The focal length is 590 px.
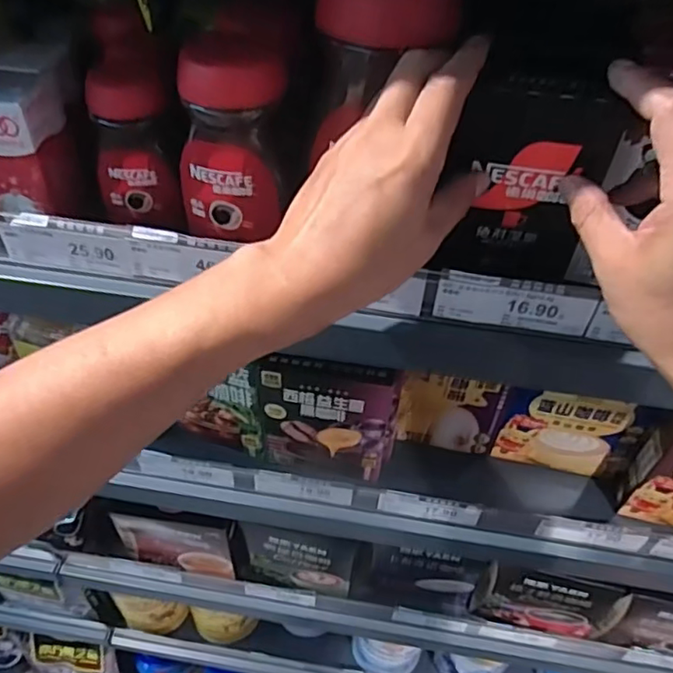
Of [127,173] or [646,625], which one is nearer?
[127,173]

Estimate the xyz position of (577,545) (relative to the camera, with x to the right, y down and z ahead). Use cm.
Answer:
(23.6, 20.5, 57.3)

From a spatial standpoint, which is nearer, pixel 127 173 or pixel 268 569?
pixel 127 173

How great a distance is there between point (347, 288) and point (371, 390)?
0.767ft

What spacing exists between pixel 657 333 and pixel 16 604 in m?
1.188

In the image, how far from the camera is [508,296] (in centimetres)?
38.6

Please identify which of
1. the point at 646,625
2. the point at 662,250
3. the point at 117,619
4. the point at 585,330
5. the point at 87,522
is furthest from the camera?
the point at 117,619

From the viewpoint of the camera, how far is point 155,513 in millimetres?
744

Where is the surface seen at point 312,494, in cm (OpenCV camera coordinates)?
(-2.5, 16.1, 59.7)

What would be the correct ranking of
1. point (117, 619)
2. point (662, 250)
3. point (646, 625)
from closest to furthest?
point (662, 250), point (646, 625), point (117, 619)

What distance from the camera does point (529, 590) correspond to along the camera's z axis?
0.730 metres

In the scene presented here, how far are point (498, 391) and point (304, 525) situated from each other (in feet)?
0.954

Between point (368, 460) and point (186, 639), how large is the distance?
0.686m

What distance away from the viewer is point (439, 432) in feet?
2.106

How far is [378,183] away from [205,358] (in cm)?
11.9

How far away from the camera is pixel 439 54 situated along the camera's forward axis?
0.297 meters

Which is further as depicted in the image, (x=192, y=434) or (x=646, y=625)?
(x=646, y=625)

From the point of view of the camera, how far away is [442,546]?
0.727m

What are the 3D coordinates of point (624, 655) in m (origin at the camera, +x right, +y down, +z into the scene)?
(0.389, 0.431, 0.783)

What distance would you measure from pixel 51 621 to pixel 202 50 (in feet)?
3.541

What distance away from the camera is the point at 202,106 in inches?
14.13

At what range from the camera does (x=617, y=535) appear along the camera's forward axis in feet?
1.855

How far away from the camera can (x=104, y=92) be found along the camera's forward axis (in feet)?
1.293
